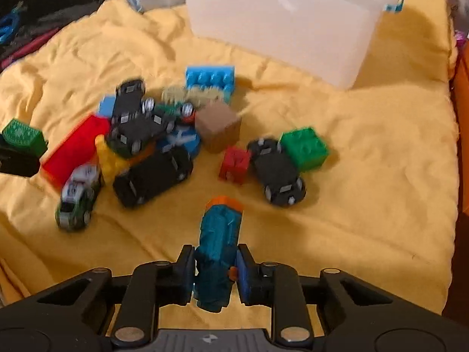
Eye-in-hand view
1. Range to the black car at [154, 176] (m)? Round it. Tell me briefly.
The depth of the black car at [154, 176] is 0.21 m.
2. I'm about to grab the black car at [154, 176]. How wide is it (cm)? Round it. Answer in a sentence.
The breadth of the black car at [154, 176] is about 3 cm.
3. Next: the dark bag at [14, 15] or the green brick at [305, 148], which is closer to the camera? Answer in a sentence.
Of the dark bag at [14, 15] and the green brick at [305, 148], the shallower in depth is the green brick.
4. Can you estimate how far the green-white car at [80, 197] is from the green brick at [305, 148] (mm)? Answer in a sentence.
The green brick at [305, 148] and the green-white car at [80, 197] are 184 mm apart.
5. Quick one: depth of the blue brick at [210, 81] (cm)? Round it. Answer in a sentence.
Relative to the camera, the blue brick at [210, 81] sits at a depth of 27 cm.
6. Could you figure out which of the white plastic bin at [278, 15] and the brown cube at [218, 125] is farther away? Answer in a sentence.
From the camera's viewpoint, the farther of the white plastic bin at [278, 15] and the brown cube at [218, 125] is the white plastic bin.
